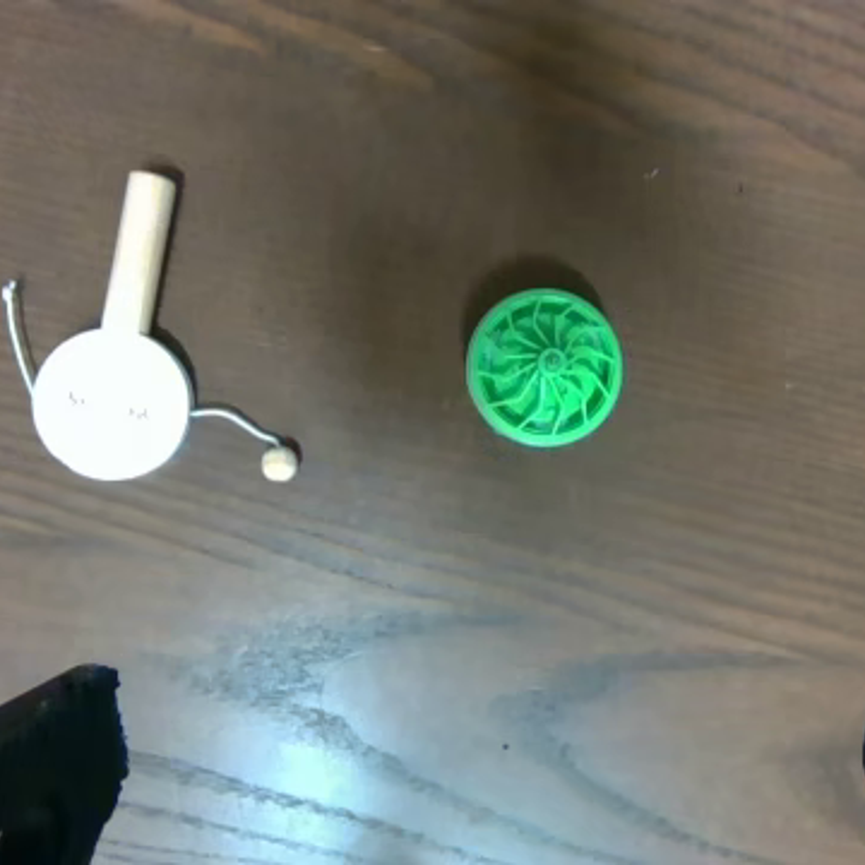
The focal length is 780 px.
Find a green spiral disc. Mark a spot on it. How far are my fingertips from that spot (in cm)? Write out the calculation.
Where the fingertips would meet: pixel (476, 710), depth ≈ 9.5 cm
Green spiral disc: pixel (544, 352), depth ≈ 25.2 cm
Ahead = object depth − fingertip depth = 25.2 − 9.5 = 15.7 cm
Right of the fingertips ≈ 2.0 cm
Down from the fingertips ≈ -6.0 cm
Total distance = √(ahead² + right² + down²) = √(15.7² + 2.0² + (-6.0)²) = 16.9 cm
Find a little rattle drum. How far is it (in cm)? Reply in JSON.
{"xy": [111, 392], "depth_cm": 25.8}
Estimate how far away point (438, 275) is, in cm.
27.9
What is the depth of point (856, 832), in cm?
28.6
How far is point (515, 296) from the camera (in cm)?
25.8
